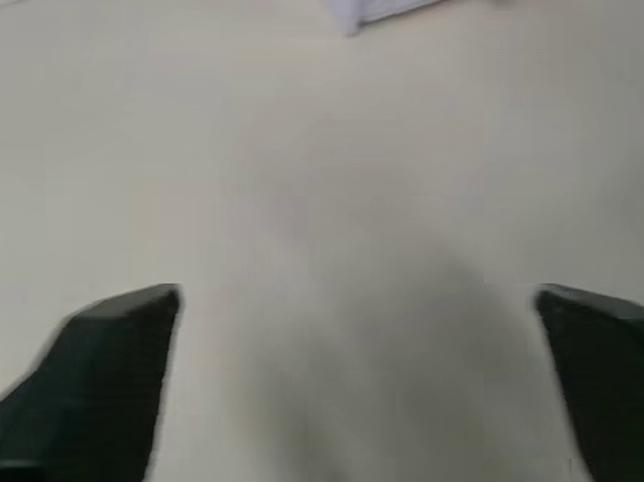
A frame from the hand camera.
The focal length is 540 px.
> How far from the camera would you say the spot at pixel (345, 353) is (inches)? Leave out the unit.
7.6
> Work out how far the spot at pixel (147, 343) is from the camera's viewpoint. Use inches. Leave out the unit.
3.2
> Determine the distance from the spot at pixel (147, 343) to the spot at pixel (152, 448). Use inches. Leave out the unit.
0.7
> Length of the straight line joining the spot at pixel (572, 355) and the spot at pixel (345, 353) (inches)? Leave out the unit.
4.4
> What's the as-the-crow-flies distance from the spot at pixel (562, 310) to the spot at pixel (580, 293) (inches)? Leave out the unit.
0.2
> Guess how far the spot at pixel (572, 355) is from the lens. Use inches. Leave out the unit.
3.5
